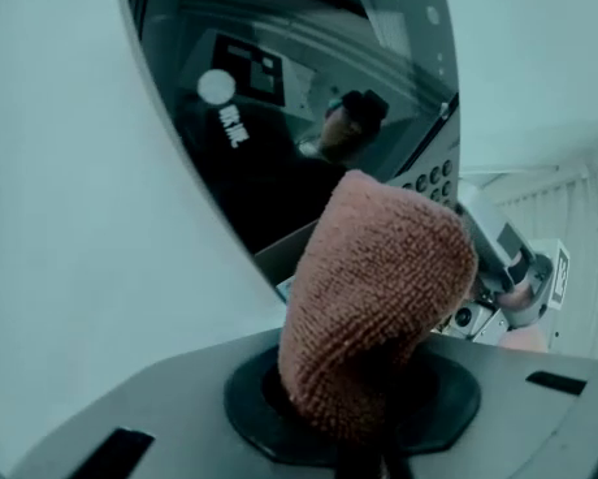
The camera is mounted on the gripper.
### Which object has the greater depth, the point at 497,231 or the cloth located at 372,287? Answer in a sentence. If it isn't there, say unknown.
The more distant is the point at 497,231.

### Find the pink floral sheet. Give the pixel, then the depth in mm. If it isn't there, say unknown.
unknown

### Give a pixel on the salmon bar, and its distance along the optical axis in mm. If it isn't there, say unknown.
unknown

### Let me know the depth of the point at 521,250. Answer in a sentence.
Its depth is about 96 millimeters.

